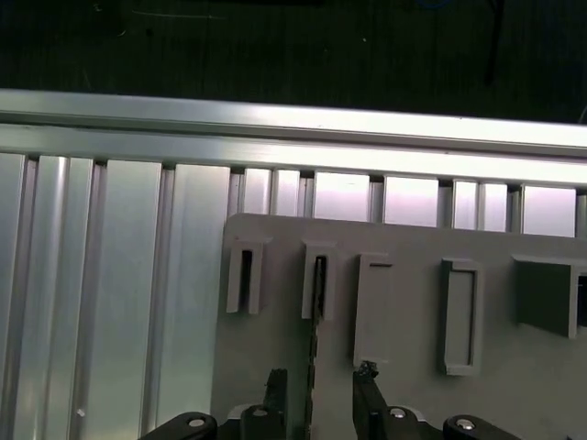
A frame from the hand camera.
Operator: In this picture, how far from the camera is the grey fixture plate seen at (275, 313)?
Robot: 19.6 centimetres.
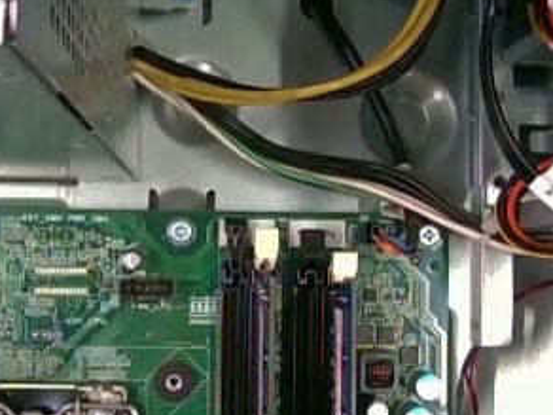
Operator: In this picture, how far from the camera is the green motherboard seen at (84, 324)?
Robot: 21.3 centimetres.
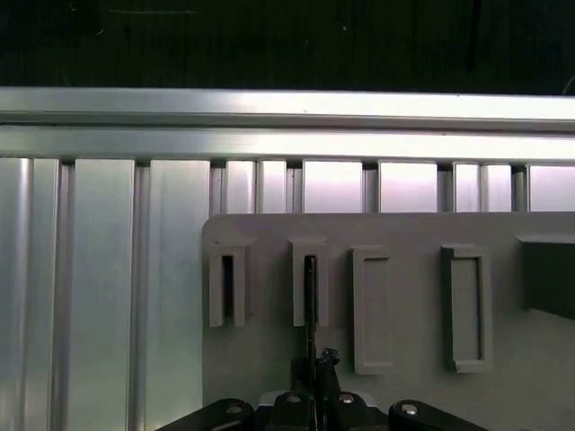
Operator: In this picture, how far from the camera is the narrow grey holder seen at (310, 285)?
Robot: 15.6 centimetres.
